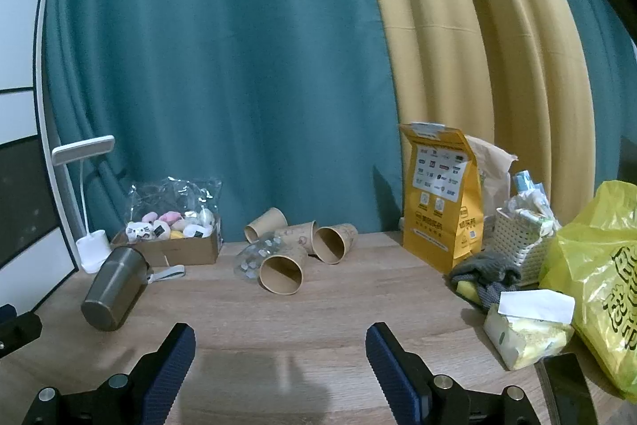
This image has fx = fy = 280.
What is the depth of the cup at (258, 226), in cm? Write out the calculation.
Actual span ≈ 10.1 cm
Endpoints: (244, 233), (283, 215)
Span in the image = √((283 - 244)² + (233 - 215)²) = 43 px
Depth = focal length · actual span / span in the image = 280 · 10.1 / 43 = 65.8 cm
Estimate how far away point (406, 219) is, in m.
0.521
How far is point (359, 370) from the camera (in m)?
0.298
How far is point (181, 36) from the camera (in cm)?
43.6
